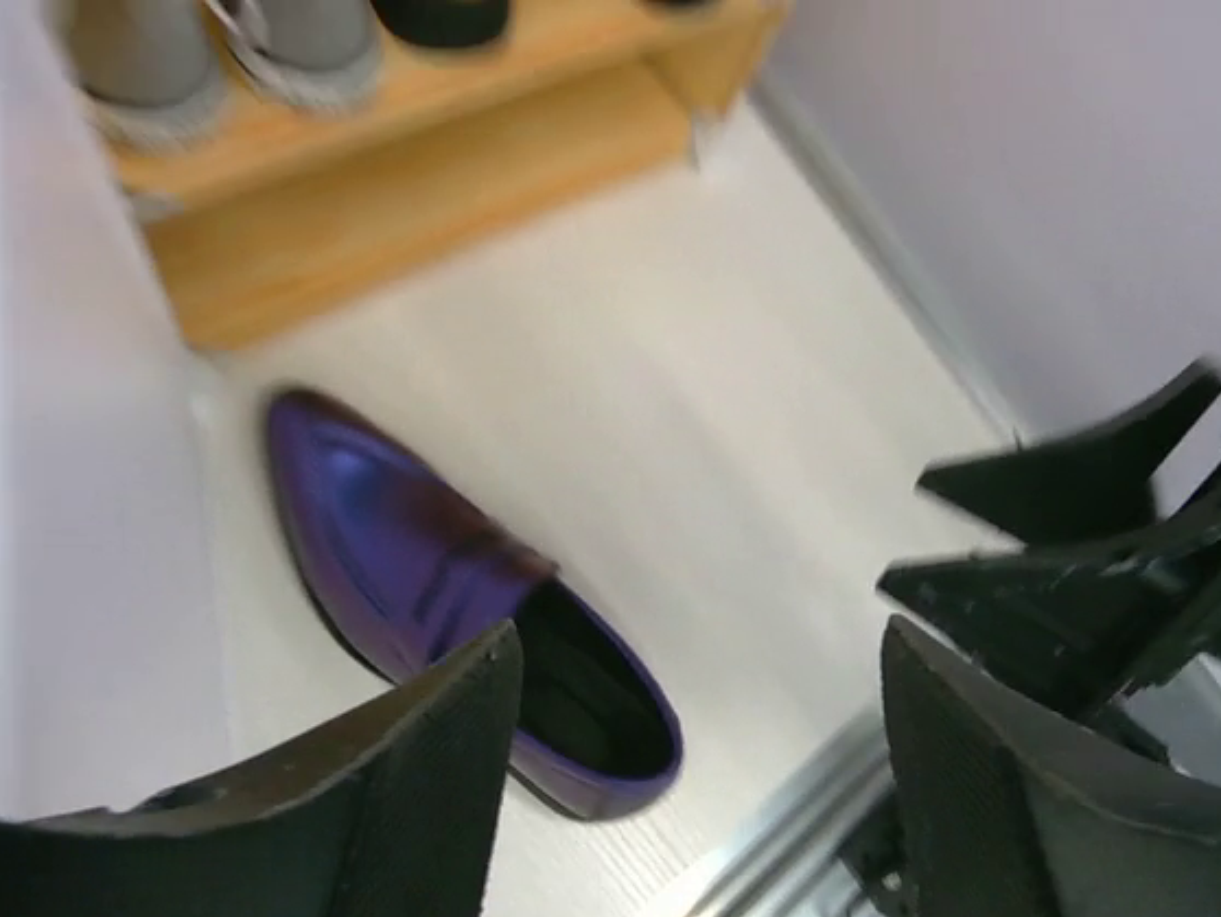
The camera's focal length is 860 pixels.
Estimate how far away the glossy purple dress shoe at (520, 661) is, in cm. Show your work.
Actual size ≈ 28.3 cm
Endpoints: (270, 464), (671, 780)
Apparent size = √((671 - 270)² + (780 - 464)²) = 511 px
Distance from the camera = focal length × actual size / apparent size = 860 × 28.3 / 511 = 47.6 cm
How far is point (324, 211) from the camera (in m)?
0.544
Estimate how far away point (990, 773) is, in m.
0.090
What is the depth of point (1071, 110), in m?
0.602
